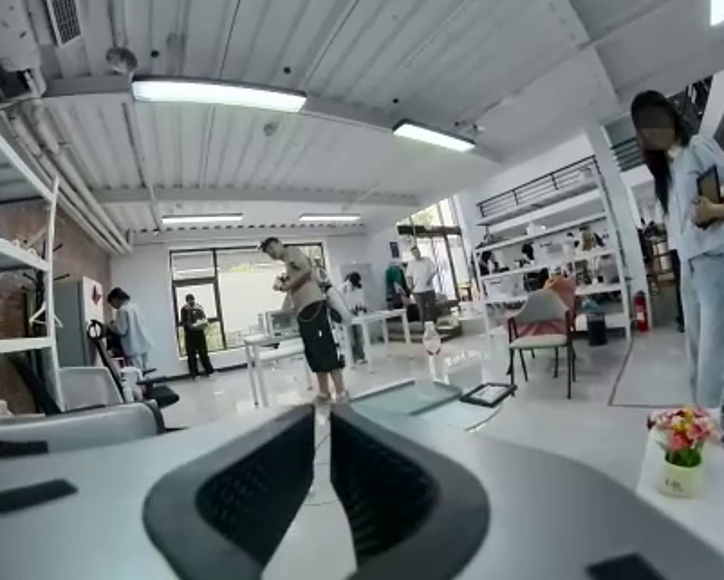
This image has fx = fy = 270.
**Question:** Locate any tray with one point.
**Answer:** (408, 400)

**Question:** What's the depth to the spot at (255, 295)?
**Answer:** 5.17 meters, roughly.

